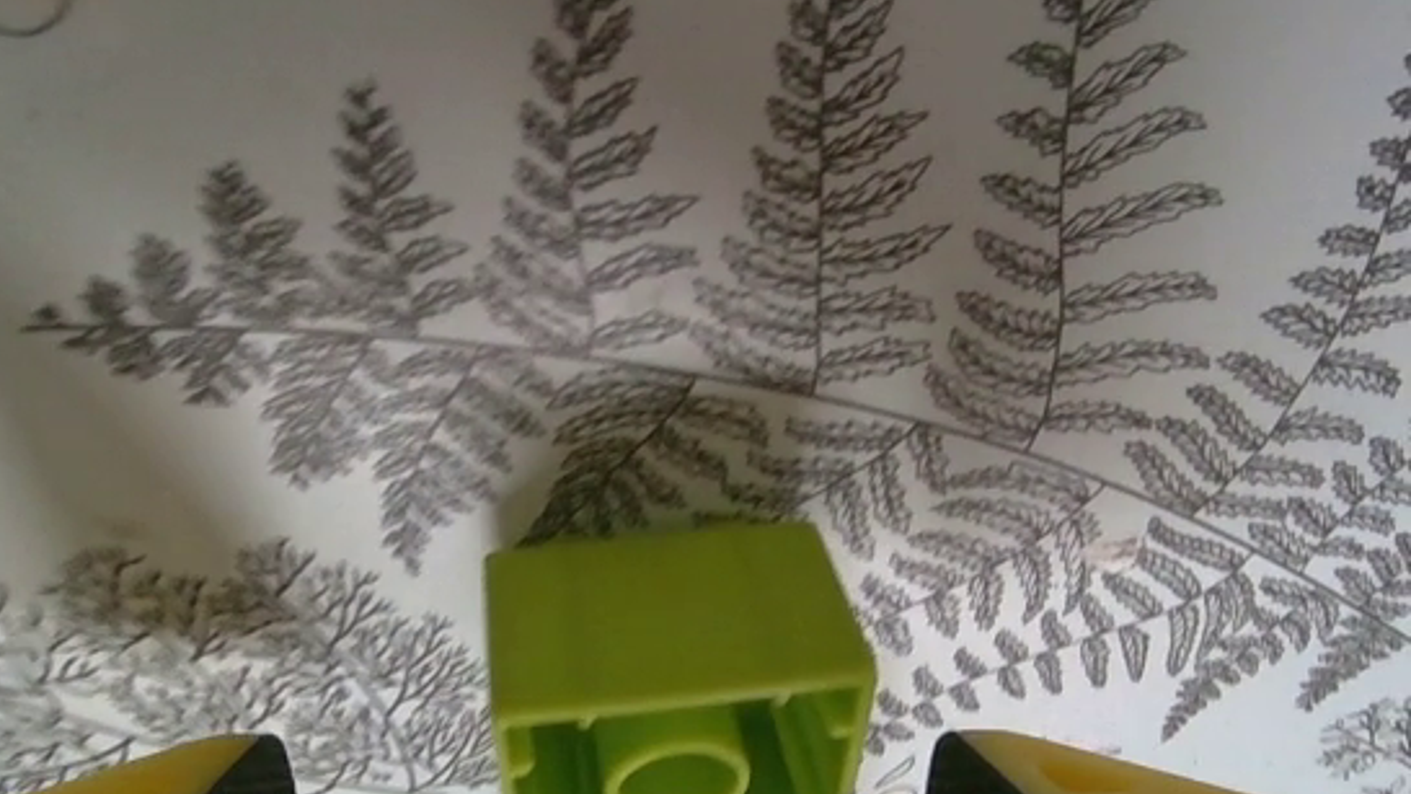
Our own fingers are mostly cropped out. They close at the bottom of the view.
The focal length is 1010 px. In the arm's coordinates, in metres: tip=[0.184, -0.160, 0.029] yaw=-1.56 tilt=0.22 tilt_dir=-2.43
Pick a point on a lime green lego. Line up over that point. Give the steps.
Lime green lego: pixel (683, 678)
Where the gripper would land: (612, 778)
Offset right in the picture ~ 0.005 m
Offset up in the picture ~ 0.017 m
Picture right, in the arm's axes = (cos(yaw), sin(yaw)) = (cos(-1.56), sin(-1.56)) = (0.011, -1.000)
Picture up, in the arm's axes = (-sin(yaw), cos(yaw)) = (1.000, 0.011)
Move = offset right * picture right + offset up * picture up = 0.005 * (0.011, -1.000) + 0.017 * (1.000, 0.011) = (0.017, -0.005) m
New position = tip + move = (0.184, -0.160) + (0.017, -0.005) = (0.201, -0.165) m
Length of the move = sqrt(0.017**2 + (-0.005)**2) = 0.018 m
Lined up already (within 0.02 m)? 0.018 < 0.02, so yes
